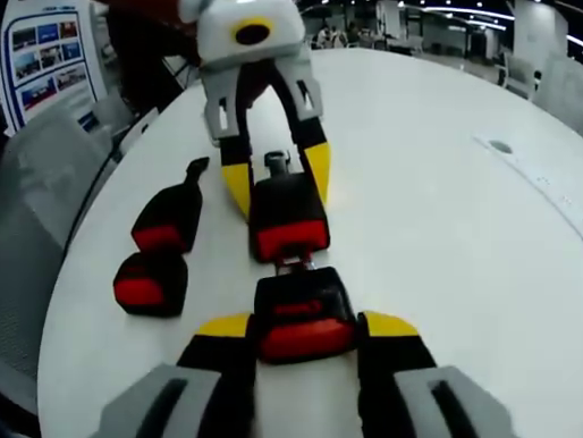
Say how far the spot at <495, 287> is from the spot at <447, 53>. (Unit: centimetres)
622.3 cm

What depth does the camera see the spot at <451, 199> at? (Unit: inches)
7.2 in

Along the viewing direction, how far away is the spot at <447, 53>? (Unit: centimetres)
364.1 cm

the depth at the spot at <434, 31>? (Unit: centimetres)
345.3 cm

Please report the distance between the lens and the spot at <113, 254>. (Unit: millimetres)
189 mm

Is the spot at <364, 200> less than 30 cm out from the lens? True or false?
true

